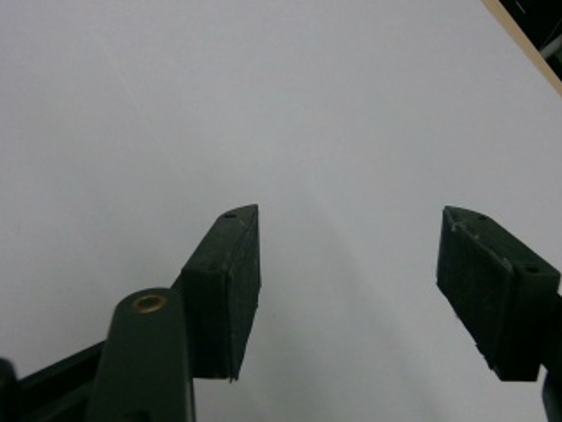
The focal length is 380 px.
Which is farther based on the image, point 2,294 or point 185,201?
point 185,201

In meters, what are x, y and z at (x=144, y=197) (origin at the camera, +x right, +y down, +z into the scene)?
(-0.057, -0.006, 0.168)

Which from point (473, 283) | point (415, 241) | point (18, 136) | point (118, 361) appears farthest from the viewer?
point (415, 241)

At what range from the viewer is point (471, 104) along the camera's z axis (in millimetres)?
291

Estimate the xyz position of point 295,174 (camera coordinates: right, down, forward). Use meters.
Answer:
(0.008, -0.019, 0.201)

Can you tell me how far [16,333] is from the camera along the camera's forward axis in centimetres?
13.5

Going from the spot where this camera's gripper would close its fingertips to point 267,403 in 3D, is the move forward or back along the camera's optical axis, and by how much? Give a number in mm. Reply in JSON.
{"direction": "forward", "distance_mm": 40}

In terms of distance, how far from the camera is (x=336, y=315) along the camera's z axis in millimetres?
177

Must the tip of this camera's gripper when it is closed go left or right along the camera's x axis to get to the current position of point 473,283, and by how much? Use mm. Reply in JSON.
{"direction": "right", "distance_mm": 23}

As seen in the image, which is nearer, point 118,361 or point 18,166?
point 118,361

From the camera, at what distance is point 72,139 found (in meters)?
0.168

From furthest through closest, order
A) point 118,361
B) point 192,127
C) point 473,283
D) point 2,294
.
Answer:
1. point 192,127
2. point 2,294
3. point 473,283
4. point 118,361

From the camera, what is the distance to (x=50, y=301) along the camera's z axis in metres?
0.141

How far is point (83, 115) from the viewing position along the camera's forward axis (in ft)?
0.570

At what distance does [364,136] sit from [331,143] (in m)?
0.027

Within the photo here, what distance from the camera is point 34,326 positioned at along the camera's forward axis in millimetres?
137

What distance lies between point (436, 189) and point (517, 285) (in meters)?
0.181

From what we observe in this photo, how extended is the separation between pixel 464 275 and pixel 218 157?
13.3cm

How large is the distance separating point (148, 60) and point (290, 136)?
8.0 cm

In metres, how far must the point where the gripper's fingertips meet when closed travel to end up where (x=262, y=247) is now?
0.073

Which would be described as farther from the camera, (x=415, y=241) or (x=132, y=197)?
(x=415, y=241)

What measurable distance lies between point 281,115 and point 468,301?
0.157 m

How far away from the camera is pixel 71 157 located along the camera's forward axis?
0.165m

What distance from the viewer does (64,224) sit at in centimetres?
15.3

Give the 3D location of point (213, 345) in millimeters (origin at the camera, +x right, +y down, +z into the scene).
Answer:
(-13, 26, 75)

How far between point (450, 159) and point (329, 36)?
0.390 ft

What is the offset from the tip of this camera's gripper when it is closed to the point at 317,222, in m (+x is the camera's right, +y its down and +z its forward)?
(-0.001, -0.001, 0.083)
